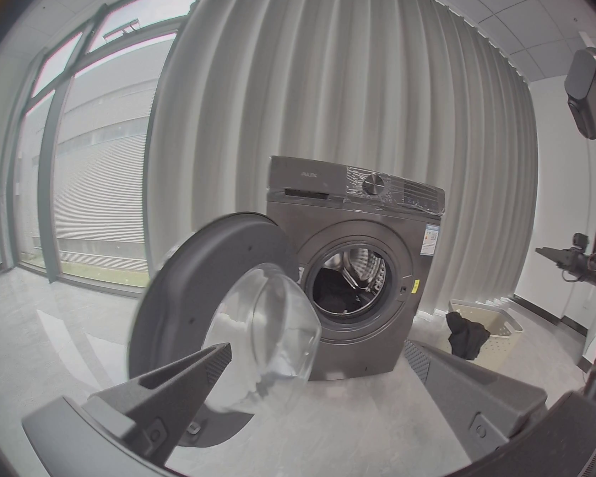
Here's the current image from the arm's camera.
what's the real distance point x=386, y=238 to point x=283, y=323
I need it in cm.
39.6
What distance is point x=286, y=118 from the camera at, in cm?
80.8
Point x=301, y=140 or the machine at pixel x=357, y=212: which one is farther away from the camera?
point x=301, y=140
